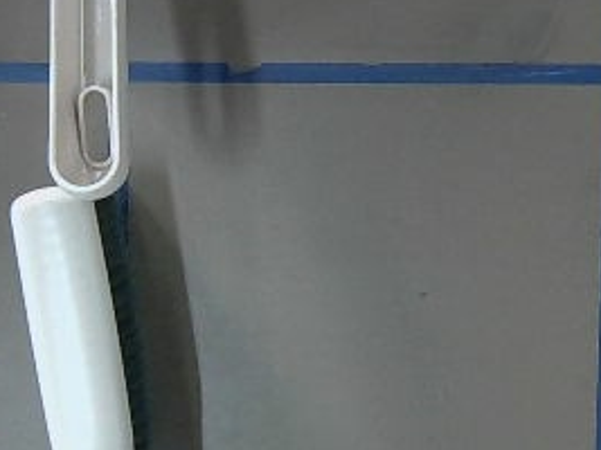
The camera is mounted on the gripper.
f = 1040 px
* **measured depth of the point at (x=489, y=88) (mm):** 499
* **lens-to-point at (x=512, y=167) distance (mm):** 501
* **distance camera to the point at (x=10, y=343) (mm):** 543
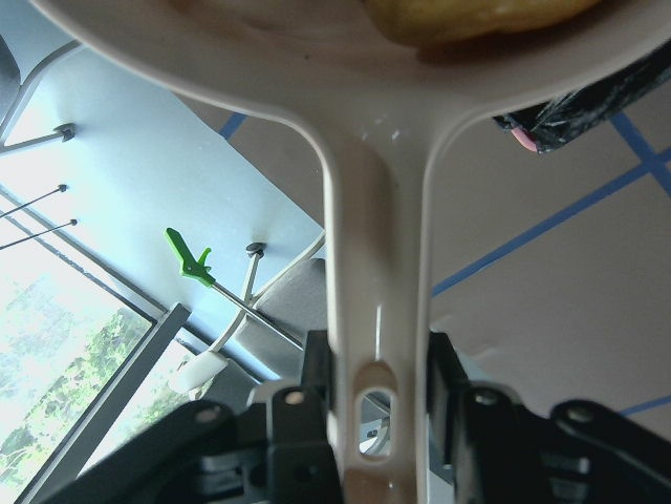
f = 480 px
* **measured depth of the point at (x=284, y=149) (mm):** 425
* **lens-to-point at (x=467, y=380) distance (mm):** 122
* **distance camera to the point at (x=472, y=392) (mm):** 108
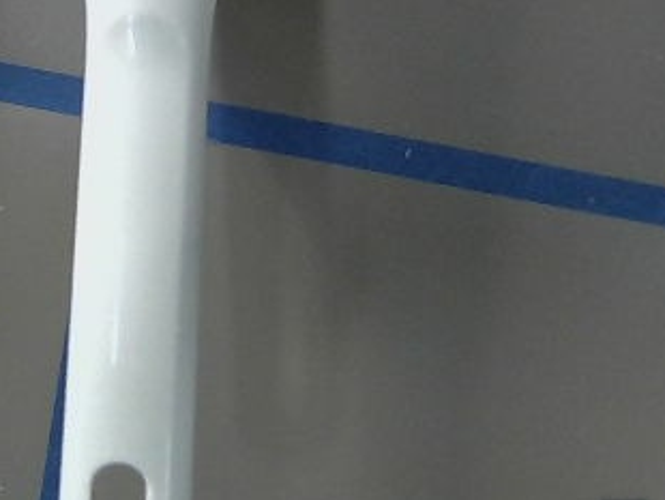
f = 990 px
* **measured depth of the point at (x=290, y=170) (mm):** 245
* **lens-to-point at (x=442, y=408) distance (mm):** 271
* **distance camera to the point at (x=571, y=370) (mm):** 269
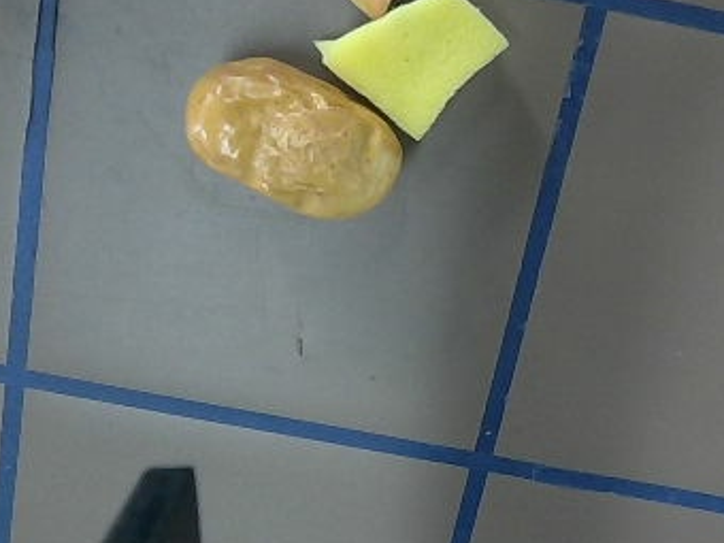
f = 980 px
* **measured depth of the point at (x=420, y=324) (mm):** 471
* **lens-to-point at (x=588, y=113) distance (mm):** 442
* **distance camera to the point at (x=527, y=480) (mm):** 487
